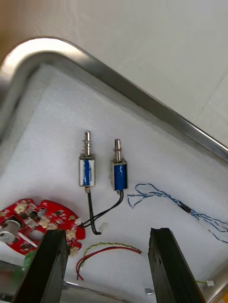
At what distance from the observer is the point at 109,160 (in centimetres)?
19.3

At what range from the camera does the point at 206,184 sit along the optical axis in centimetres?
22.1

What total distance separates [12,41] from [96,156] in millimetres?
123

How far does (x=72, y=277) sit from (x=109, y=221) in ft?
0.32

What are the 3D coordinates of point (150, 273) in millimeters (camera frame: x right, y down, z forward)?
(56, 175, 254)

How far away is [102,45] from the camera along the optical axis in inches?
6.32

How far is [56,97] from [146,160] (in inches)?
4.31

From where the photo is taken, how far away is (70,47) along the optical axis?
0.13 meters

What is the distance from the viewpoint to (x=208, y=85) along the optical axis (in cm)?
18.7

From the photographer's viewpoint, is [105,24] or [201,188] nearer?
[105,24]

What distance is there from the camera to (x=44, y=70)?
15.4 centimetres

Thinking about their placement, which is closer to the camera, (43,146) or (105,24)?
(105,24)

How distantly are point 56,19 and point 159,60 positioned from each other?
9.5 cm

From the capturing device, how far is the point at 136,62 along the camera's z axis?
16.9cm

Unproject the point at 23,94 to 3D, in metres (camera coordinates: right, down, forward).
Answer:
(-0.072, -0.043, 0.155)

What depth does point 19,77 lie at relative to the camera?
0.14m
